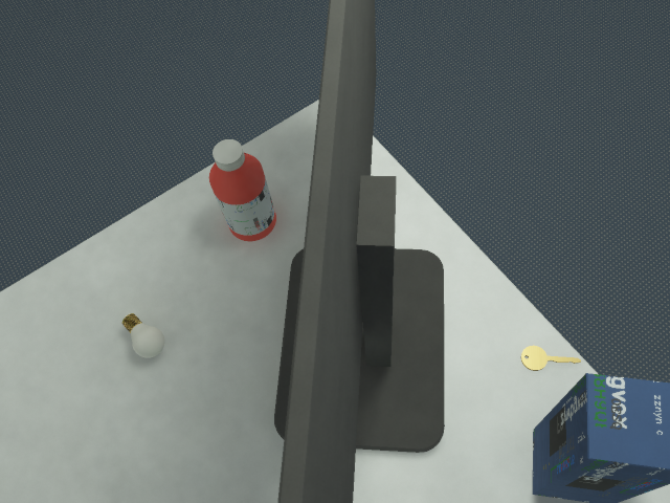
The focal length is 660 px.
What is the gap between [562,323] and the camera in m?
1.54

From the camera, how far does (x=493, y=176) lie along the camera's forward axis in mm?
1730

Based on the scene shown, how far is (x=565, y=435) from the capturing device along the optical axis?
51.8 centimetres

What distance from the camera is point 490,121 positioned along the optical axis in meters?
1.81

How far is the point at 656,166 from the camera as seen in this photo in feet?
5.61

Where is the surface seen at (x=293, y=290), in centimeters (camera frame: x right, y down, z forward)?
(-4.5, 4.3, 72.4)

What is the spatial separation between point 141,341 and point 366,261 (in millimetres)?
327

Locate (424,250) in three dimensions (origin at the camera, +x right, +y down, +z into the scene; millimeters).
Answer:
(100, -1, 735)

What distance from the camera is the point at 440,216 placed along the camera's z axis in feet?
2.51

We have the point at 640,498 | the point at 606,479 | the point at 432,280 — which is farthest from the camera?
the point at 432,280

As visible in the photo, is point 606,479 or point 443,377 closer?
point 606,479

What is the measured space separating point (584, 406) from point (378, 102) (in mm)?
1494

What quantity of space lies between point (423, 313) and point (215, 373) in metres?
0.23

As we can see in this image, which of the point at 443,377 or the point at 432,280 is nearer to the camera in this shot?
the point at 443,377

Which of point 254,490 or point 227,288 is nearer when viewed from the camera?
point 254,490

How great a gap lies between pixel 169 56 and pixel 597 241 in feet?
4.38

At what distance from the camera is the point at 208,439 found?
0.67 metres

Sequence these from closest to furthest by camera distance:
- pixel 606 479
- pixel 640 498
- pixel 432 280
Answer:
pixel 606 479 < pixel 640 498 < pixel 432 280

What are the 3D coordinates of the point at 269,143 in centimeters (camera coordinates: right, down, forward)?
(-8.2, -13.6, 82.9)

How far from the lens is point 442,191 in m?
1.72

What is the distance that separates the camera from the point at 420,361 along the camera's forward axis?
2.226 feet

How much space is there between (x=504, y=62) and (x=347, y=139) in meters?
1.70

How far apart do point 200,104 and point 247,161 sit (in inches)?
51.66
